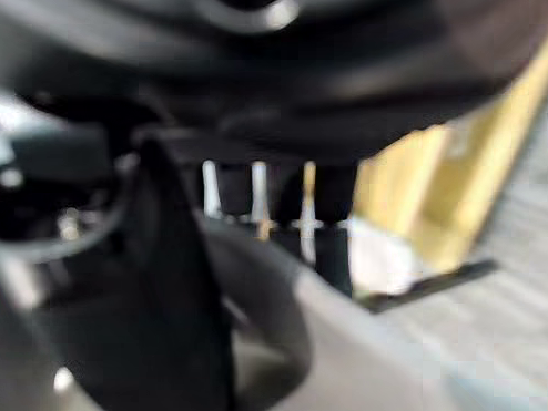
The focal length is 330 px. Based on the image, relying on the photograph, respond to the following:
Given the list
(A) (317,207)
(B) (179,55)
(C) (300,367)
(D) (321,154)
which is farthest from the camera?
(A) (317,207)

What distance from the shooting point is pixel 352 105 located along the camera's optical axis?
2.03 inches

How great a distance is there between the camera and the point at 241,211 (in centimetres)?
13.8

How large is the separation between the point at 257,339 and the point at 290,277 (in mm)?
29

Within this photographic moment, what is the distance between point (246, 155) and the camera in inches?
2.79

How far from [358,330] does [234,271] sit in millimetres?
38

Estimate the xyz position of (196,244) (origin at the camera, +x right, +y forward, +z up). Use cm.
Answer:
(-1.5, 6.6, -0.8)

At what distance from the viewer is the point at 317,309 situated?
0.272ft

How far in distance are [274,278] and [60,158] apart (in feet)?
0.185

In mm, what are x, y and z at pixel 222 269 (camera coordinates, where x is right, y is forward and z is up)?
(-15, 98, -19)

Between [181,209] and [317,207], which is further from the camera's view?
[317,207]

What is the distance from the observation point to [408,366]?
7.3 centimetres

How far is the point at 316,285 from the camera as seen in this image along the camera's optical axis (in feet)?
0.283

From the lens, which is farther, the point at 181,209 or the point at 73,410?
the point at 73,410

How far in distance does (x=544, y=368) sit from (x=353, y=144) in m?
0.771

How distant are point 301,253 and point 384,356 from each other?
5.8 cm

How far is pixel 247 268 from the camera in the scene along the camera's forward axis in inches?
3.68

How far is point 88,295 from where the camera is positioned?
5.2cm

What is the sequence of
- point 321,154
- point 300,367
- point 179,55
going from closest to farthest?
point 179,55 < point 321,154 < point 300,367

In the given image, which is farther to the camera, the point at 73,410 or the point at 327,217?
the point at 327,217

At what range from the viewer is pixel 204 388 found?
7.2cm

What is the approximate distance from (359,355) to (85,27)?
8.1 cm

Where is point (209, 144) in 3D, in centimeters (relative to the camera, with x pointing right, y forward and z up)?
(-1.2, 6.3, 1.1)
